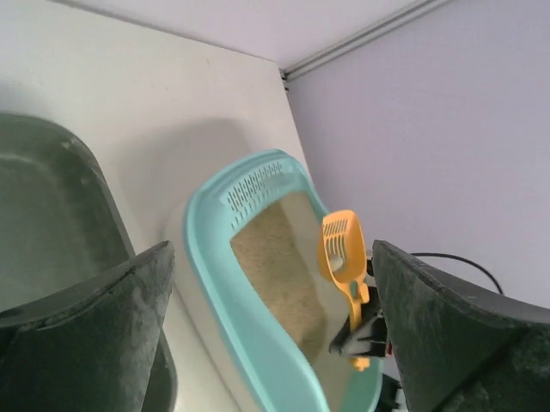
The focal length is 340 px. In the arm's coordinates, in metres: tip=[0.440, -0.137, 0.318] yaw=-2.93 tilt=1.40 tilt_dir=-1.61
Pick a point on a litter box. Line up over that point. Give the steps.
Litter box: pixel (216, 284)
Spot straight below the gripper: (16, 300)
Error right in the picture ≈ 0.170 m
Error up in the picture ≈ 0.029 m
Picture right, in the arm's axes = (cos(yaw), sin(yaw)) = (cos(-2.93), sin(-2.93)) = (-0.978, -0.210)
Picture up, in the arm's axes = (-sin(yaw), cos(yaw)) = (0.210, -0.978)
Move = error right × picture right + error up × picture up = 0.170 × (-0.978, -0.210) + 0.029 × (0.210, -0.978) = (-0.160, -0.064) m
Target = tip + move = (0.440, -0.137) + (-0.160, -0.064) = (0.280, -0.201) m
Distance to move = √((-0.160)² + (-0.064)²) = 0.172 m
Lined up to begin with (within 0.02 m)? 0.172 ≥ 0.02, so no
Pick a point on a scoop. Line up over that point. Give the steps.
Scoop: pixel (339, 245)
Spot straight below the gripper: (16, 300)
Error right in the picture ≈ 0.346 m
Error up in the picture ≈ 0.104 m
Picture right, in the arm's axes = (cos(yaw), sin(yaw)) = (cos(-2.93), sin(-2.93)) = (-0.978, -0.210)
Picture up, in the arm's axes = (-sin(yaw), cos(yaw)) = (0.210, -0.978)
Move = error right × picture right + error up × picture up = 0.346 × (-0.978, -0.210) + 0.104 × (0.210, -0.978) = (-0.317, -0.174) m
Target = tip + move = (0.440, -0.137) + (-0.317, -0.174) = (0.123, -0.311) m
Distance to move = √((-0.317)² + (-0.174)²) = 0.362 m
Lined up to begin with (within 0.02 m)? 0.362 ≥ 0.02, so no
